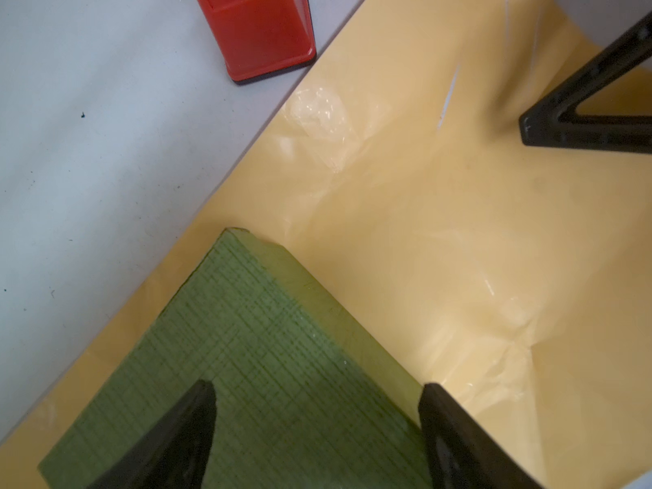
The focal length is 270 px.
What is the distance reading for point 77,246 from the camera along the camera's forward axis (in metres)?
0.203

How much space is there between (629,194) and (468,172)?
0.270 ft

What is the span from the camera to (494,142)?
163mm

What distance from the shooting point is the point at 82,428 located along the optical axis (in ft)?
0.364

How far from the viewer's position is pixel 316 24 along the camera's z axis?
7.22 inches

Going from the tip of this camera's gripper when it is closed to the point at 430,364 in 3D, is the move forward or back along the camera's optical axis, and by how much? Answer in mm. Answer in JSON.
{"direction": "forward", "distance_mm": 68}

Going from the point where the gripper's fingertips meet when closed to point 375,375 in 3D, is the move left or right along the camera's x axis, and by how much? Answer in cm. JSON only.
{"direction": "right", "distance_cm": 2.3}

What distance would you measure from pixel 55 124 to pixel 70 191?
0.055 meters

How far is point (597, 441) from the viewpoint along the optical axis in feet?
0.491

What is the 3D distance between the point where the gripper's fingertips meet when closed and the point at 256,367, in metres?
0.025

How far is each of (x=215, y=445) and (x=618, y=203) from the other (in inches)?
8.96

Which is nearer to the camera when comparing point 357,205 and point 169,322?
point 169,322

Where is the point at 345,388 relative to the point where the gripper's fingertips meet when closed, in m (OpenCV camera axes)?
(0.010, -0.002, 0.005)

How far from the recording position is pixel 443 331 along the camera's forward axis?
162mm

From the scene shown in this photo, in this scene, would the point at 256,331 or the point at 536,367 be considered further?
the point at 536,367

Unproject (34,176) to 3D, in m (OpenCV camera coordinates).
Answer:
(-0.236, -0.051, 0.212)

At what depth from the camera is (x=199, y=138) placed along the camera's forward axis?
0.192 m

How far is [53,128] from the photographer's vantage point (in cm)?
21.2

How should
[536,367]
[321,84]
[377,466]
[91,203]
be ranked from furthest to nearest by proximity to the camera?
[91,203]
[321,84]
[536,367]
[377,466]

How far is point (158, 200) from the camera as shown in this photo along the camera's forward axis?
0.195 metres

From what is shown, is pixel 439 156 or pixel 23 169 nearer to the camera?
pixel 439 156

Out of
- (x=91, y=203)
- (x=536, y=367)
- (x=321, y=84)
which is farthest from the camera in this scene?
(x=91, y=203)

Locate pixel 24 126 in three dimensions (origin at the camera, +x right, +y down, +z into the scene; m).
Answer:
(-0.250, -0.091, 0.217)

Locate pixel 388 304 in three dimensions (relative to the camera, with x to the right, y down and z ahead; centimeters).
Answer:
(3.8, 3.4, 16.7)

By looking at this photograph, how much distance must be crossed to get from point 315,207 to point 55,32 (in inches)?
10.30

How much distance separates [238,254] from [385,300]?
9.8 centimetres

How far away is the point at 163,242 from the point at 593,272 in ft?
0.876
